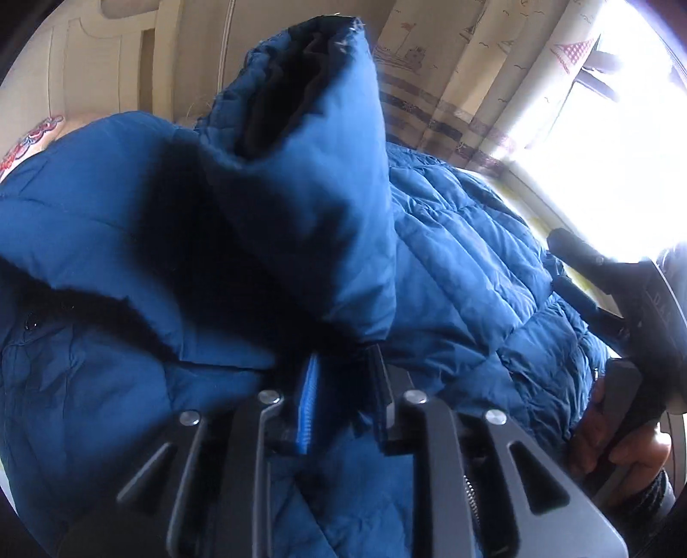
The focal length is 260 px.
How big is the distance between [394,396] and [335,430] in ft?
0.116

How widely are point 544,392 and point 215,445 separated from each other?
0.568 ft

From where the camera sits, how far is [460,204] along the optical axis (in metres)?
0.222

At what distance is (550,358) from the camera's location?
13.7 cm

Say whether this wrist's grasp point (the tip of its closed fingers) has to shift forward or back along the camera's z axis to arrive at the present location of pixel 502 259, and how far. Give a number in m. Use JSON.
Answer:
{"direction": "forward", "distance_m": 0.064}

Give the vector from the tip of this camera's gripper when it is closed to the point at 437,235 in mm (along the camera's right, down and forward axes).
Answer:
(61, -66, 33)

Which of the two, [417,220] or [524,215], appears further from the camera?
[524,215]

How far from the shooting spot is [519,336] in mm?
143

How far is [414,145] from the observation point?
2.177 feet

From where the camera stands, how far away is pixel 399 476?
0.083 meters

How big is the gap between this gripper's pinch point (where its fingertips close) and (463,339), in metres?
0.066

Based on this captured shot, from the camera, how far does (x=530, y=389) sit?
0.388 ft

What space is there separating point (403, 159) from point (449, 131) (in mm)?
388

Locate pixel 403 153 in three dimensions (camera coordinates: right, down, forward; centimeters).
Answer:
(7.3, -15.7, 28.9)

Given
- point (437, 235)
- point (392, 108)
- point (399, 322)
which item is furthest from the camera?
point (392, 108)

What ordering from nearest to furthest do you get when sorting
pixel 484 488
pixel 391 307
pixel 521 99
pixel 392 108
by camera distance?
pixel 484 488 → pixel 391 307 → pixel 521 99 → pixel 392 108

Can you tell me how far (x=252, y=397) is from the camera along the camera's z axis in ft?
0.237

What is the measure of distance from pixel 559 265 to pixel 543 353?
127mm

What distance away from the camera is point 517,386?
0.388 ft

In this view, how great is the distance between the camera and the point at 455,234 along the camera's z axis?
0.179 m

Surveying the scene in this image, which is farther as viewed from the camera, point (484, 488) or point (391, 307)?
point (391, 307)

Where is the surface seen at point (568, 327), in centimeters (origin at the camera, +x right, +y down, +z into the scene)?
(18.7, 3.6, 16.0)

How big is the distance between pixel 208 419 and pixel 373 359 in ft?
0.206

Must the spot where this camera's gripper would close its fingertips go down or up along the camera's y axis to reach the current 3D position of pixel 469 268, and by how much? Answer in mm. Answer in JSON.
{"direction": "up", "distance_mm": 44}

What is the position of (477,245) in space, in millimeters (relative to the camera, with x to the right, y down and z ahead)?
(100, -28, 179)

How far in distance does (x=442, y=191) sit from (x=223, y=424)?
0.792 ft

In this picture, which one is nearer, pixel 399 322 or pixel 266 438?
pixel 266 438
